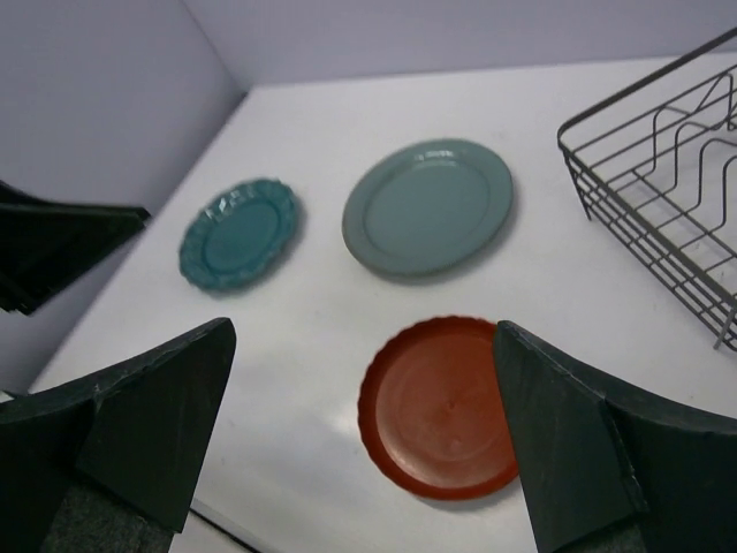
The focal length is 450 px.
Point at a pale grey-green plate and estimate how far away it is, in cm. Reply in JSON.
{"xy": [433, 201], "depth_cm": 57.5}
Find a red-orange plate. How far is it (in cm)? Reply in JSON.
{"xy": [431, 411], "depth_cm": 43.2}
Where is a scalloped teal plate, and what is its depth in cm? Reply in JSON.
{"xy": [236, 236], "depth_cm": 68.5}
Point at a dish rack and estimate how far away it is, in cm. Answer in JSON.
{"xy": [651, 154], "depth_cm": 50.5}
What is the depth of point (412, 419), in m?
0.434
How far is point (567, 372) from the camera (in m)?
0.096
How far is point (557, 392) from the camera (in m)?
0.095
